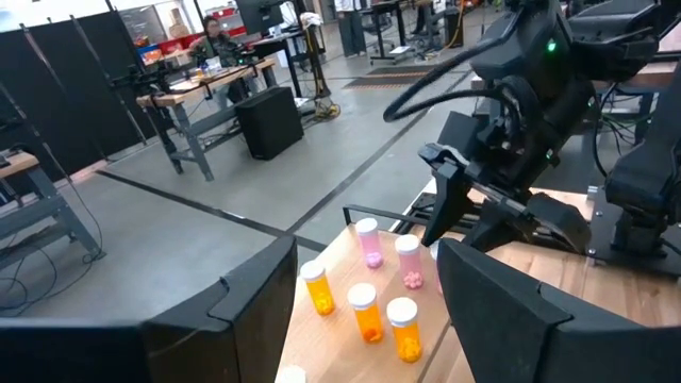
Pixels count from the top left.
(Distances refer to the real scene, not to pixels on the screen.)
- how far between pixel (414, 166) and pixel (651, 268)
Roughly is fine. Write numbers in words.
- two hundred twenty-one centimetres
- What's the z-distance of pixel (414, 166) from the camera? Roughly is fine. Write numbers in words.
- two hundred sixty-eight centimetres
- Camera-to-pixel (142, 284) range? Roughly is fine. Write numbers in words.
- two hundred fifteen centimetres
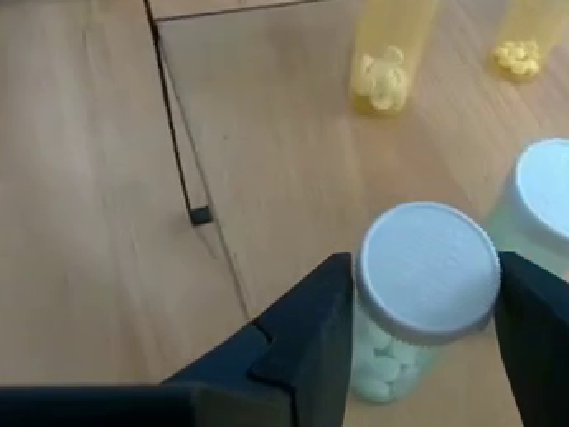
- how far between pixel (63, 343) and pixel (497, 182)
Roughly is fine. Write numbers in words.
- twenty-three centimetres
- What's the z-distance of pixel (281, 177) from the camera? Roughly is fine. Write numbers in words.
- eighteen centimetres
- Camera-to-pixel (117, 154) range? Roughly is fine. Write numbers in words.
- thirty-six centimetres
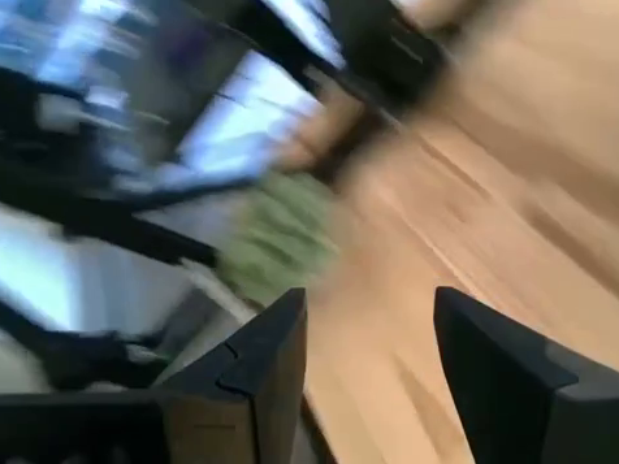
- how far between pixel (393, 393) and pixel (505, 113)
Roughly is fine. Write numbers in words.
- thirty-three centimetres
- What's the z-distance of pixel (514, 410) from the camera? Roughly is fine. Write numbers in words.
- seven centimetres
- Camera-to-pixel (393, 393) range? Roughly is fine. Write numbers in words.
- forty-three centimetres
